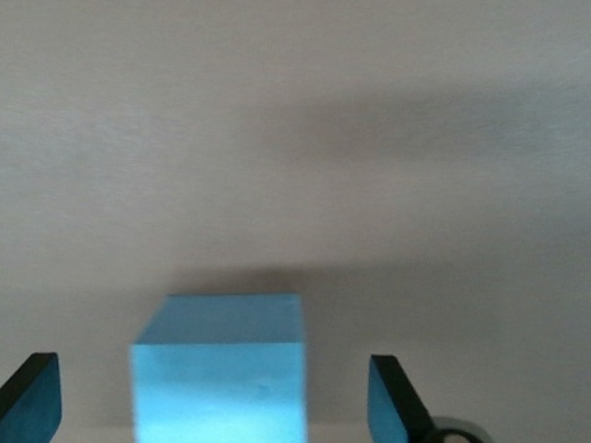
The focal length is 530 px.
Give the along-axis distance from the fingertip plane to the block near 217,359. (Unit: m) 0.02 m
